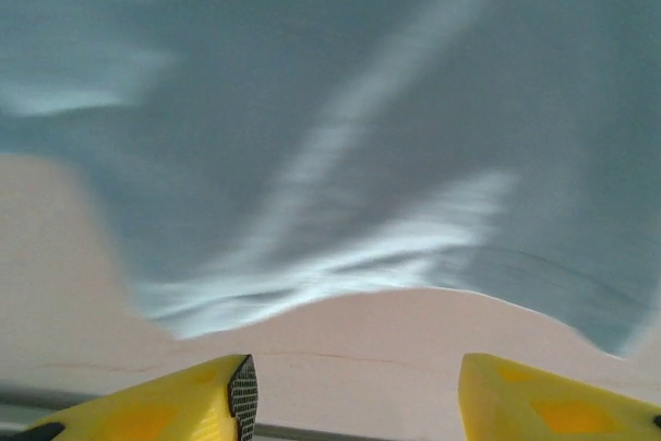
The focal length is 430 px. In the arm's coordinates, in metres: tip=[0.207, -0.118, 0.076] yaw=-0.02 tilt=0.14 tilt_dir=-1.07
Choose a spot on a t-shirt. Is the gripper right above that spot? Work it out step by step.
T-shirt: pixel (360, 151)
Going straight down, the gripper lands at: (343, 230)
Error right in the image ≈ 0.005 m
Error up in the image ≈ 0.026 m
Image right, in the arm's axes = (cos(yaw), sin(yaw)) = (cos(-0.02), sin(-0.02)) = (1.000, -0.020)
Image up, in the arm's axes = (-sin(yaw), cos(yaw)) = (0.020, 1.000)
Move = error right · image right + error up · image up = 0.005 · (1.000, -0.020) + 0.026 · (0.020, 1.000) = (0.006, 0.026) m
New position = tip + move = (0.207, -0.118) + (0.006, 0.026) = (0.213, -0.092) m
Length of the move = √(0.006² + 0.026²) = 0.027 m
Lined up (within 0.02 m)? 0.027 ≥ 0.02, so no
